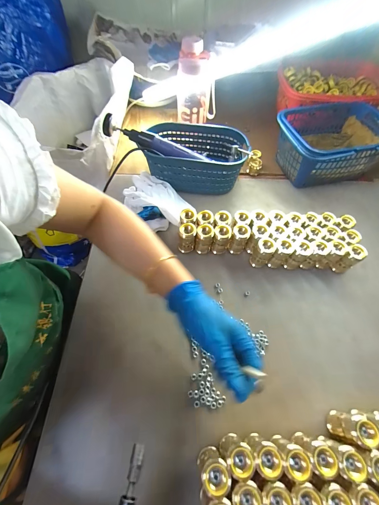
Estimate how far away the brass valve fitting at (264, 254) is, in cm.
42.6
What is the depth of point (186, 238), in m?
0.421
